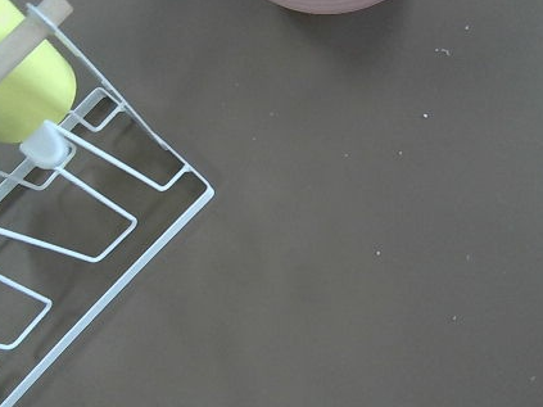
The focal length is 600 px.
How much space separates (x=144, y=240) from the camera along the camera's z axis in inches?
17.61

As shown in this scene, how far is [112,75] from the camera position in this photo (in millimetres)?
493

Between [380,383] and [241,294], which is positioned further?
[241,294]

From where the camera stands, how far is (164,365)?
0.42 m

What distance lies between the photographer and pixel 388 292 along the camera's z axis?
0.41 metres

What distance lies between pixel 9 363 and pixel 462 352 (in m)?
0.32

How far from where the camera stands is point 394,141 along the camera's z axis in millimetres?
441

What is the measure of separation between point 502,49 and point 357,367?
0.26 m

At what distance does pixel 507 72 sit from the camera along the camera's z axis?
44.4cm

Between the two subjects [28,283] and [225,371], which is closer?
[225,371]

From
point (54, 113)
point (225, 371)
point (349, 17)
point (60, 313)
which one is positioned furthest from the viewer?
point (349, 17)

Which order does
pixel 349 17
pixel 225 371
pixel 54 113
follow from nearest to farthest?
pixel 54 113, pixel 225 371, pixel 349 17

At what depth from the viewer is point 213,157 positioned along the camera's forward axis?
0.46 metres

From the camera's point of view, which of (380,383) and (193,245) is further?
(193,245)

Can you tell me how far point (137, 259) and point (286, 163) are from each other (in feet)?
0.43

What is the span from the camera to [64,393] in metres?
0.42

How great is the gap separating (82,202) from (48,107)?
0.340 feet

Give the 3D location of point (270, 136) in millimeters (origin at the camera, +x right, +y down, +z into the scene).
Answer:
(-1, -51, 456)

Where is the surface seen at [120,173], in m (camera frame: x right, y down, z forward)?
(-0.118, -0.023, 0.466)

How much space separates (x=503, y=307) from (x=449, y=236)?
0.191 ft

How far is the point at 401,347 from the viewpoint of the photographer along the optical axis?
39.9 cm

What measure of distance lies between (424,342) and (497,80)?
20.0 cm

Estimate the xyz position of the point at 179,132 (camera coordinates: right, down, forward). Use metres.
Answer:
(-0.072, -0.055, 0.469)
